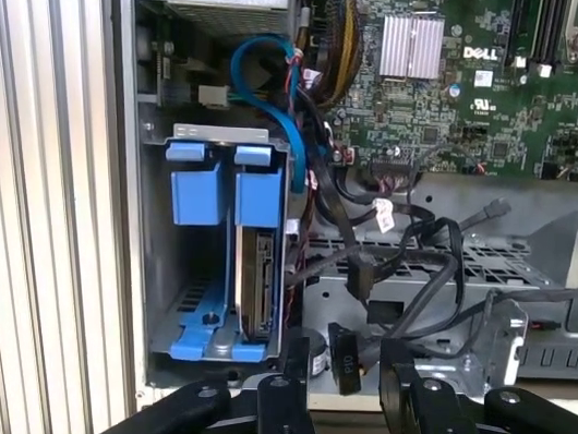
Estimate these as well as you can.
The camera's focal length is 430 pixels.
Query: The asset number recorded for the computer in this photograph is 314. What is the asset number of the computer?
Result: It is 314.
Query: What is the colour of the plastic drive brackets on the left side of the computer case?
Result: The plastic drive brackets are blue.
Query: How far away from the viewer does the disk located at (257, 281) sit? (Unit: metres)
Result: 0.226 m
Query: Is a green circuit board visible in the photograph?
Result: Yes, it is.
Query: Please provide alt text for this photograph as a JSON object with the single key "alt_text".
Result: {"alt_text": "The open interior of a Dell computer, showing drive bays, loose cables and a circuit board, with black gripper jaws at the lower edge."}
